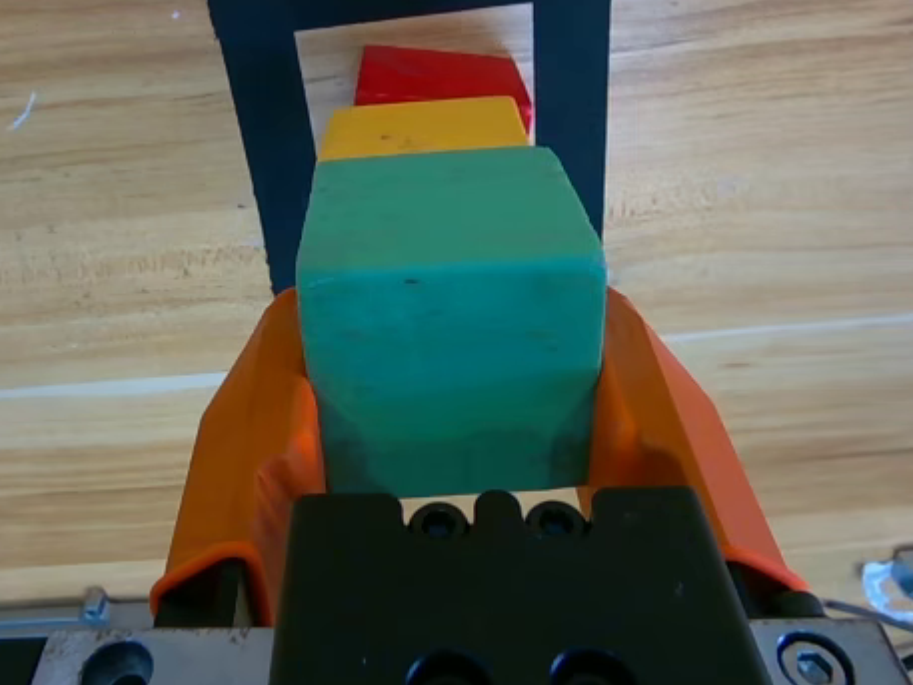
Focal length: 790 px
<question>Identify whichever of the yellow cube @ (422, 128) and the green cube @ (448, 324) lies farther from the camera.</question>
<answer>the yellow cube</answer>
